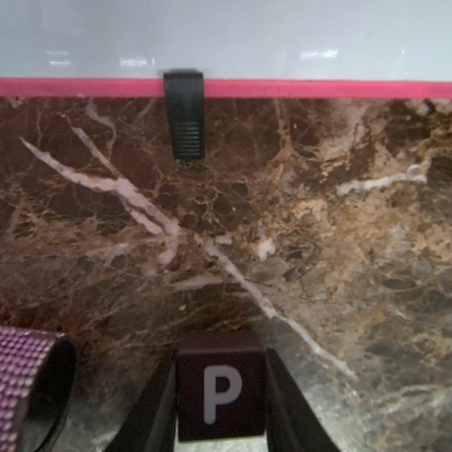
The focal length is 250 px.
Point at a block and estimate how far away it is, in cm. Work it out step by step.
Position in the image: (222, 360)
Edge pixels: (177, 387), (264, 385)
Apparent span = sqrt((264 - 177)^2 + (387 - 385)^2) = 87 px
Real span ≈ 2.8 cm
Distance = focal length * real span / apparent span = 250 * 2.8 / 87 = 8.0 cm
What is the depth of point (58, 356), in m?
0.092
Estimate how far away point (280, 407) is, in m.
0.070
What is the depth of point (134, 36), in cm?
7.8
